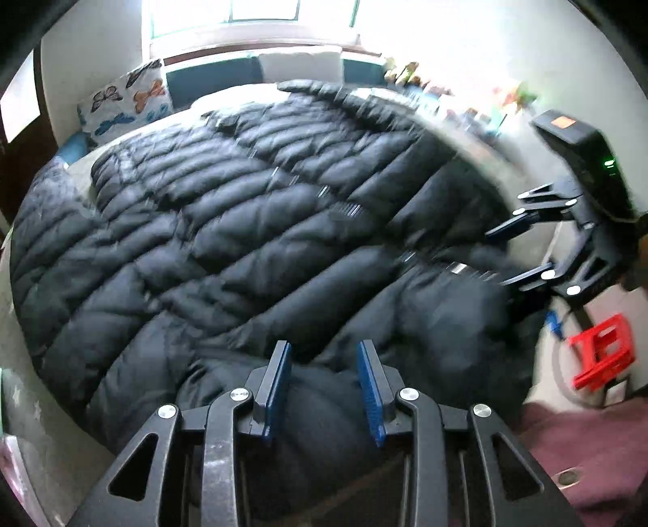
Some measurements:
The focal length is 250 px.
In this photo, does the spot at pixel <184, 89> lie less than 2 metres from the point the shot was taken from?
yes

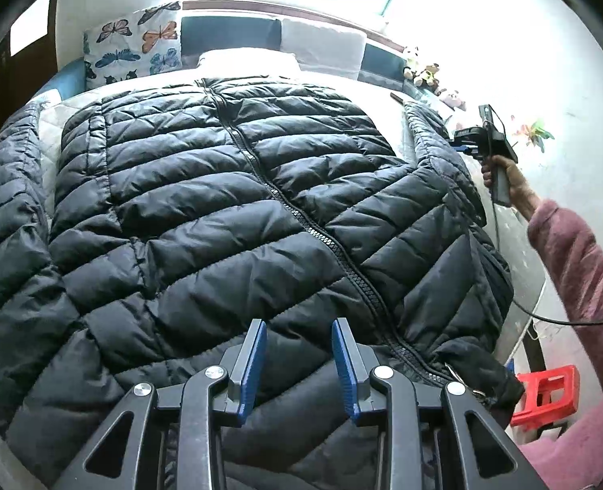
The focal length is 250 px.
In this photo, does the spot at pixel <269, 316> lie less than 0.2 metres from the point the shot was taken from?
yes

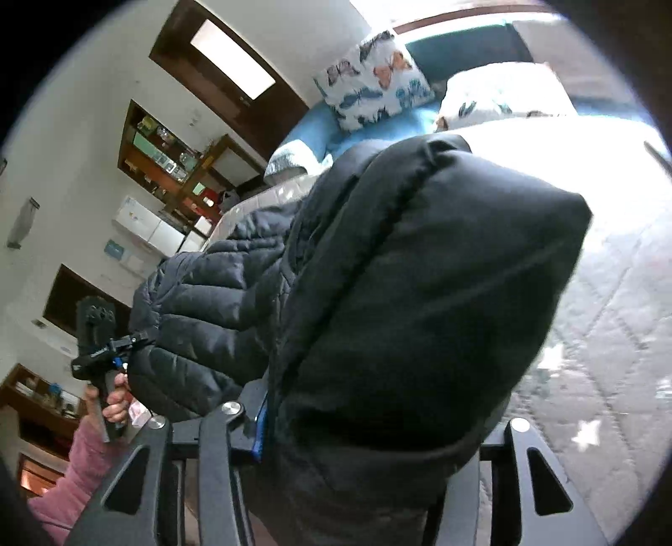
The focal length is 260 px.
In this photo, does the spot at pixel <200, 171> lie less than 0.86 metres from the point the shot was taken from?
no

